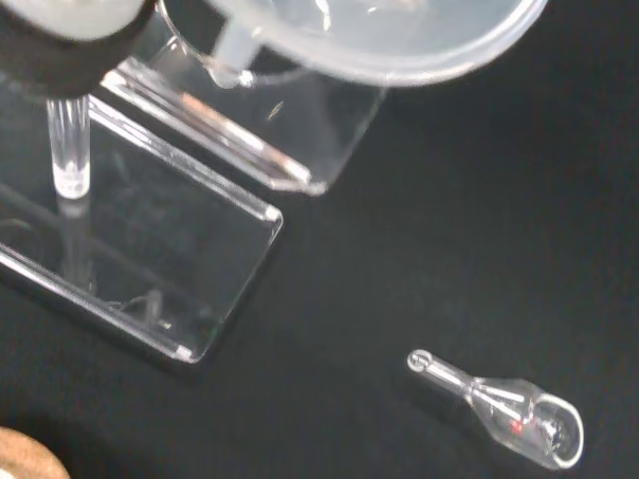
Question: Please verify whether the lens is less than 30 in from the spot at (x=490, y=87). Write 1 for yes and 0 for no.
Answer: 1

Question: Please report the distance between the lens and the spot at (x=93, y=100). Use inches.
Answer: Roughly 13.7 in from the viewpoint.

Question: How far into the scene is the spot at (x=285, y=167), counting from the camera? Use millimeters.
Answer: 161 mm or so.

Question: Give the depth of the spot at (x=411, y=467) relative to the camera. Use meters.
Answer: About 0.335 m from the camera.

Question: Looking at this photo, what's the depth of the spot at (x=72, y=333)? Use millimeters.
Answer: 308 mm, roughly.

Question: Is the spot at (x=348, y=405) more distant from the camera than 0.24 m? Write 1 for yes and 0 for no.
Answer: 1

